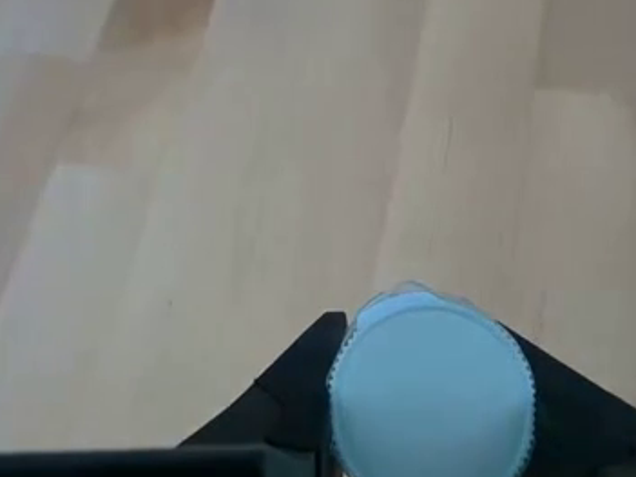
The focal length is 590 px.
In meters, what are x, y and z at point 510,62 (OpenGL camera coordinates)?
(0.076, 0.070, -0.227)

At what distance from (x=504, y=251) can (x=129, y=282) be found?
0.14 metres

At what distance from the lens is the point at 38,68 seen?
273 mm

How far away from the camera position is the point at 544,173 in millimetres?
209

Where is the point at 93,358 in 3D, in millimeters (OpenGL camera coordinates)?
(-81, -44, -220)

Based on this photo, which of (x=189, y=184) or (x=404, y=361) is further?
(x=189, y=184)

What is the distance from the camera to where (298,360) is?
84mm

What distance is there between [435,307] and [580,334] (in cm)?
13.9

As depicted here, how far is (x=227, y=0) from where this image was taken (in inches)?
10.44

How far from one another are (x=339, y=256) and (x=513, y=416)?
149 mm

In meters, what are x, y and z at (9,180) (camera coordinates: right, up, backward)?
(-0.128, 0.024, -0.255)

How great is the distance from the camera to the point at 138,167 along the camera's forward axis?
244 mm

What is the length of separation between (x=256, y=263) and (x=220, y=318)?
0.02 metres

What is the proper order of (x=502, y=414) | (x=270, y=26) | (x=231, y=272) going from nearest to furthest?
1. (x=502, y=414)
2. (x=231, y=272)
3. (x=270, y=26)

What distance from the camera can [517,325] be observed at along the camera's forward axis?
0.634 ft

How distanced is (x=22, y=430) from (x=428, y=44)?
0.695ft

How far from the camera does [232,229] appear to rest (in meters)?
0.23

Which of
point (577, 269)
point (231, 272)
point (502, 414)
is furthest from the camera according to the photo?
point (231, 272)

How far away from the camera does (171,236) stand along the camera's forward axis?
231 millimetres

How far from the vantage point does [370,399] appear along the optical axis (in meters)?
0.07

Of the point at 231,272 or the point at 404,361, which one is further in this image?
the point at 231,272

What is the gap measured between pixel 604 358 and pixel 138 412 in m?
0.16

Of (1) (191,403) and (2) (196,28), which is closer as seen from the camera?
(1) (191,403)
